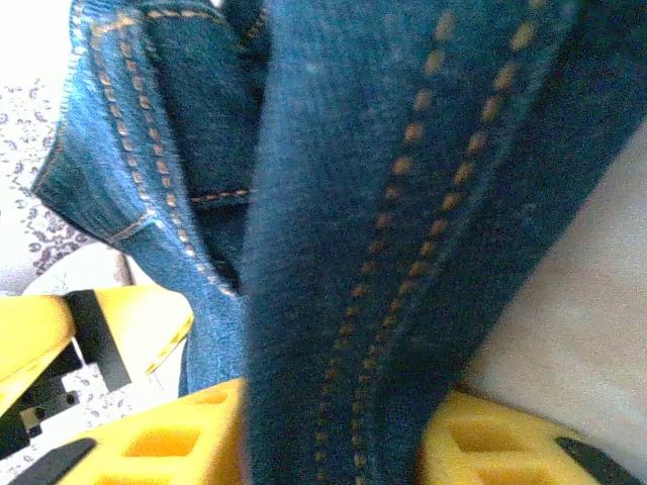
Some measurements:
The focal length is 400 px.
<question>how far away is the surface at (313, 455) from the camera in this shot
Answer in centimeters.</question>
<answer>6.7 cm</answer>
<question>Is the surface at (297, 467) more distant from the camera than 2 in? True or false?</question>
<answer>True</answer>
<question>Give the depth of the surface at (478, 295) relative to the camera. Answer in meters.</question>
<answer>0.064 m</answer>
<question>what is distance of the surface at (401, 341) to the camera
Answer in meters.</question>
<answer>0.066 m</answer>
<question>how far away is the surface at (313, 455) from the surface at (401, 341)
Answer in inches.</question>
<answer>1.0 in</answer>
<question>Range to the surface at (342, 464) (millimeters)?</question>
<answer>68 mm</answer>
